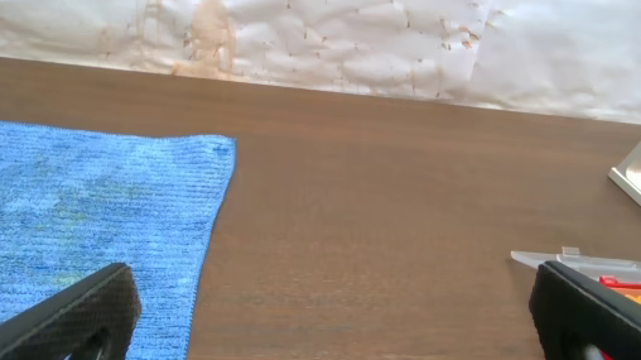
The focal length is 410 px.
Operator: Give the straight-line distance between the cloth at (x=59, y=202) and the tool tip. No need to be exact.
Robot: 33 centimetres from the fingertips.
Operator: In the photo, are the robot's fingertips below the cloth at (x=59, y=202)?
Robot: Yes.
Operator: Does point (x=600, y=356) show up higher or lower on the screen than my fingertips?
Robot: In the picture, point (x=600, y=356) appears lower than the fingertips.
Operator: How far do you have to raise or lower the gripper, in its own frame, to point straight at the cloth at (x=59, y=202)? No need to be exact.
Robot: Go 13 centimetres down.
